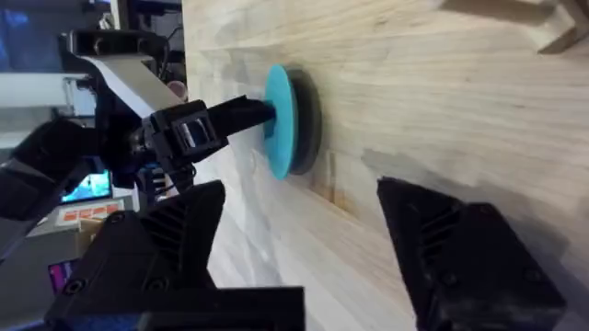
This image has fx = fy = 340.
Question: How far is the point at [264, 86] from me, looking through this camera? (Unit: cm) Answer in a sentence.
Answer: The distance from the camera to the point at [264, 86] is 39.7 centimeters.

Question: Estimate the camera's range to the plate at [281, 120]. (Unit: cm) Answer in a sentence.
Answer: From the viewpoint of this photo, the plate at [281, 120] is 34.1 centimeters away.

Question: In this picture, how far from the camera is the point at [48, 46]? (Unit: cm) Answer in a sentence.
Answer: The point at [48, 46] sits 429.9 centimeters from the camera.

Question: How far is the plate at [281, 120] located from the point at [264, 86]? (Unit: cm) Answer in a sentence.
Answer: Measured in 3D, the distance from the plate at [281, 120] to the point at [264, 86] is 7.6 centimeters.

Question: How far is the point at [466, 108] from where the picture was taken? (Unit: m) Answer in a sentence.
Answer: The distance from the camera to the point at [466, 108] is 0.176 meters.

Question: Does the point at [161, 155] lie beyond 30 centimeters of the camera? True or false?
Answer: true

